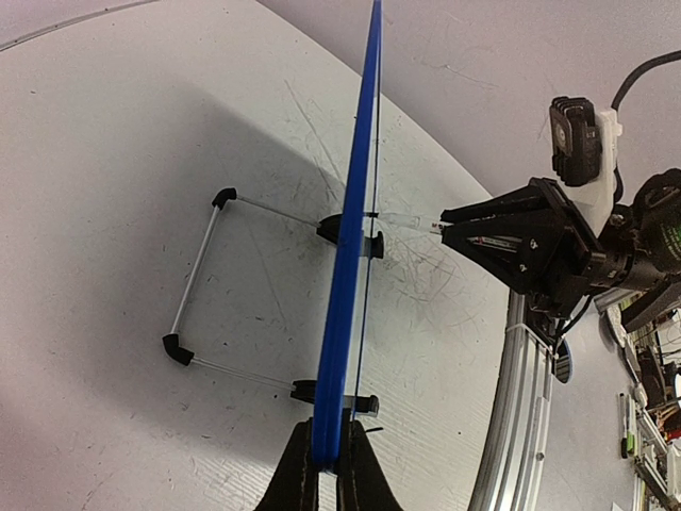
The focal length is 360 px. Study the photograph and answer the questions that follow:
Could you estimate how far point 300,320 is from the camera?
0.300 metres

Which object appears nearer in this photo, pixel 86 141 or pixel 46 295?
pixel 46 295

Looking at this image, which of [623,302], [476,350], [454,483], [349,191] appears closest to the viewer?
[349,191]

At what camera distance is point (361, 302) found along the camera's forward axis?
34.4 cm

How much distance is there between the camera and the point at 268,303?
0.960ft

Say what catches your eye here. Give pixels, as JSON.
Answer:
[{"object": "wire stand", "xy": [193, 275]}]

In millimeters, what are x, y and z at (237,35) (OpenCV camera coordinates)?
(-142, -323, 473)

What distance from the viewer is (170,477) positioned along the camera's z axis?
7.42 inches

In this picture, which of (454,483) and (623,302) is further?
(623,302)

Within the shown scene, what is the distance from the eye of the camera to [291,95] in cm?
45.7

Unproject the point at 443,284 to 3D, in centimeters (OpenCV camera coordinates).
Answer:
(13.5, 4.3, 42.2)

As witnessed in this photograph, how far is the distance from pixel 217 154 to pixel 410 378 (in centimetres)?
28.9

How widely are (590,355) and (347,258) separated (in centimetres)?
72.0

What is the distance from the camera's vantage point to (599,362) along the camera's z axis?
1.893 feet

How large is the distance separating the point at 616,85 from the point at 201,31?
66.3cm

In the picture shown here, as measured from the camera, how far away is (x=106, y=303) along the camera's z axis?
0.730 feet

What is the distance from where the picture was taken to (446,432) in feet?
1.038

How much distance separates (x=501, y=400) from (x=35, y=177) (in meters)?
0.530
